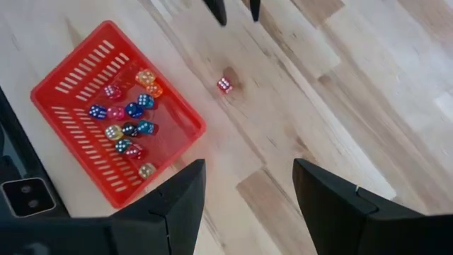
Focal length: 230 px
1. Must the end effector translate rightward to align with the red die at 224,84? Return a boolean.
False
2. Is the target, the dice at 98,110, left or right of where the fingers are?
Left
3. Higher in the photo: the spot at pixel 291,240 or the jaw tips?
The jaw tips
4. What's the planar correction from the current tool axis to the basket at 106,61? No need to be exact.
151 millimetres left and 35 millimetres up
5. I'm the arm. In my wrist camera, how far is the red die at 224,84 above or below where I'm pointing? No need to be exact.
11 millimetres up
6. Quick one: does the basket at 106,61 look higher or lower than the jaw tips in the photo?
Higher
